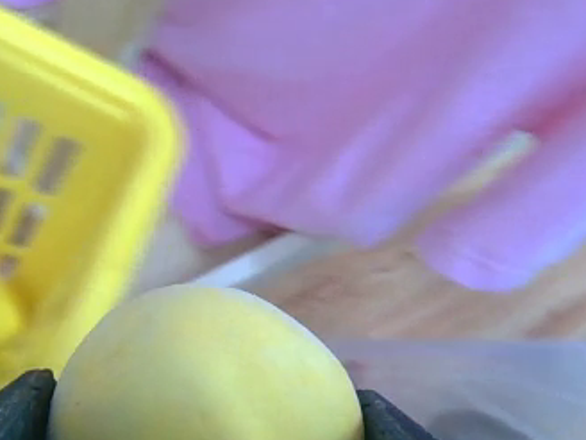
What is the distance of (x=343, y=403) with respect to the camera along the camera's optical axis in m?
0.12

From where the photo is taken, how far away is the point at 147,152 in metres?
0.24

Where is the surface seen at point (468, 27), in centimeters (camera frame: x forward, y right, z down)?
(37.6, 8.7, -9.5)

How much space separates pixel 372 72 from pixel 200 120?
0.16 metres

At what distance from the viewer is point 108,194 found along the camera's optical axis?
0.27m

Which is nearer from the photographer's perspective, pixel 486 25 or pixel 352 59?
pixel 486 25

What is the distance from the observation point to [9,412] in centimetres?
10.8

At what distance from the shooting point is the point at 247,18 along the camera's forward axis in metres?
0.46

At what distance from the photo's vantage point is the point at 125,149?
0.26 m

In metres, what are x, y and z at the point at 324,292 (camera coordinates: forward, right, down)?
(0.551, 0.024, 0.057)

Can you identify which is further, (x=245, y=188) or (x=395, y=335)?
(x=395, y=335)

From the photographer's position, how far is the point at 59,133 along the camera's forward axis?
10.33 inches

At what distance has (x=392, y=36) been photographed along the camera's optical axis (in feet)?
1.37

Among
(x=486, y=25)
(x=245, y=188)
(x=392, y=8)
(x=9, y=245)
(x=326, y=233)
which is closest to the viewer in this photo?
(x=9, y=245)

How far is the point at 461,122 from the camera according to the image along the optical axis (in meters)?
0.38

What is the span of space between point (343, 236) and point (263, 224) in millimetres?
71

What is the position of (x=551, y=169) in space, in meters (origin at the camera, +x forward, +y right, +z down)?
(0.342, 0.118, -0.022)

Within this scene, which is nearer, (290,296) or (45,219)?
(45,219)

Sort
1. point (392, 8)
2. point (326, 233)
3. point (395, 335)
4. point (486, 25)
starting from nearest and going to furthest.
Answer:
point (486, 25)
point (392, 8)
point (326, 233)
point (395, 335)

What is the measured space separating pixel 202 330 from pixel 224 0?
37.9 cm

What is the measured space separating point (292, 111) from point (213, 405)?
415 millimetres

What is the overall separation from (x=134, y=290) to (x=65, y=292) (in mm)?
220

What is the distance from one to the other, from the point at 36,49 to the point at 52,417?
0.16 meters
